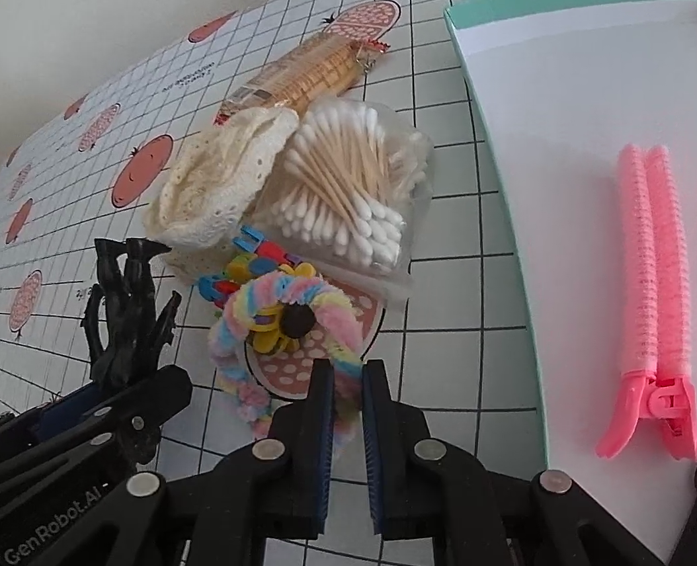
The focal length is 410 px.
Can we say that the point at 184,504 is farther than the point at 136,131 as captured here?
No

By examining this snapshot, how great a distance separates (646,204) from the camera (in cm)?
10.4

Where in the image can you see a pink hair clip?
[649,294]

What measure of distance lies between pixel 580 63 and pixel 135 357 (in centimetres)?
24.7

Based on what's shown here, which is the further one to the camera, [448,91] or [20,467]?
[448,91]

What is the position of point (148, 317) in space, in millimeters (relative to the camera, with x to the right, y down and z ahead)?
(-82, 15, 152)

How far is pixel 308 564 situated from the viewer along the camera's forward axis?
0.127 metres

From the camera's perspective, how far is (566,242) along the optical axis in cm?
13.5

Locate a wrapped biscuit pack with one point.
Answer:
[303, 78]

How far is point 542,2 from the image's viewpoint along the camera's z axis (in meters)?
0.158

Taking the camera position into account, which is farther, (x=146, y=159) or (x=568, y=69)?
(x=146, y=159)

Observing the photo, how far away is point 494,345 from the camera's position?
0.135 metres

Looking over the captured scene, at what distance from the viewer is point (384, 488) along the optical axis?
71 mm

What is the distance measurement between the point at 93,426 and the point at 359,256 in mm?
108

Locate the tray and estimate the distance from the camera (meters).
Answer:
(561, 194), 0.142 meters

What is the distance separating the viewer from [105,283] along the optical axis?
0.152 m

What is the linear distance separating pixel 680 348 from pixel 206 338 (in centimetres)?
19.1

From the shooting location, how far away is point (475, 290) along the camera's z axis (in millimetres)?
146

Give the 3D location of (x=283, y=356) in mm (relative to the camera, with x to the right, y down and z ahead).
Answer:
(-27, 31, 166)

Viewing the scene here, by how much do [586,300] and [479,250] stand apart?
0.150ft
